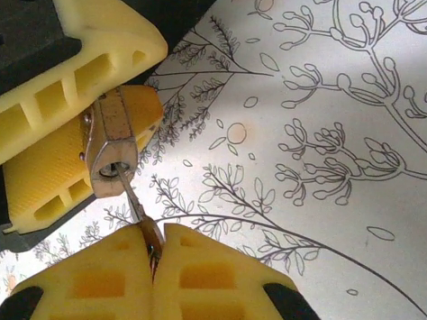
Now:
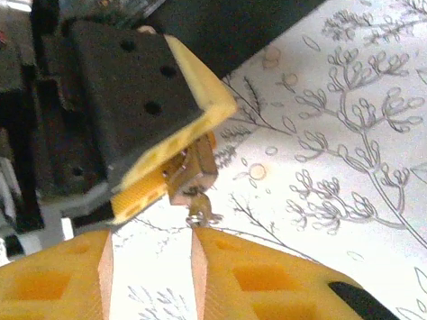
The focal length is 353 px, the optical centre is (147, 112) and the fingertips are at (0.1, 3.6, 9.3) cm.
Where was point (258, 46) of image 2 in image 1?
out of view
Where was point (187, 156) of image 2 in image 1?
[92, 122]
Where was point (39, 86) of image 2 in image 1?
out of view
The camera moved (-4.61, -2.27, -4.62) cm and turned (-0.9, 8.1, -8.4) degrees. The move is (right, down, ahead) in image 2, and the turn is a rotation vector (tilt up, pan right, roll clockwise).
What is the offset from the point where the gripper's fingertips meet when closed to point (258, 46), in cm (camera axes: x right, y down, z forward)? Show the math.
In image 1: out of view, so can't triangulate
Depth by eye ≈ 20.8 cm
Right of the camera = (x - centre x) · depth / focal length = (258 - 147) · 20.8 / 353 = 6.5 cm
Down from the camera = (y - centre y) · depth / focal length = (46 - 112) · 20.8 / 353 = -3.9 cm
Offset = (right, down, depth) - fingertips = (6.5, -3.9, 20.8) - (0.1, 3.6, 9.3) = (6.4, -7.5, 11.5) cm
Is that point where the fingertips would close? no
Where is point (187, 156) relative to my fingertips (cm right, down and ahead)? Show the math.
In image 1: (92, 122)
Lens distortion: small
Corrected for the turn = (92, 122) rotated by (0.9, -8.1, 8.4) degrees = (39, 105)
Shift in x = 39 - 187 = -148 px
Pixels from centre = 39 - 147 = -108 px
Depth = (focal length · move right - pixels from centre · move ahead) / shift = (353 · (-4.61) - (-108) · (-4.62)) / (-148) = (-1627.33 - 498.96) / (-148) = -2126.29 / (-148) = 14.4 cm
Right of the camera = (x - centre x) · depth / focal length = (187 - 147) · 14.4 / 353 = 1.6 cm
Down from the camera = (y - centre y) · depth / focal length = (156 - 112) · 14.4 / 353 = 1.8 cm
Offset = (right, down, depth) - fingertips = (1.6, 1.8, 14.4) - (0.1, 3.6, 9.3) = (1.5, -1.8, 5.1) cm
Is that point where the fingertips would close? no
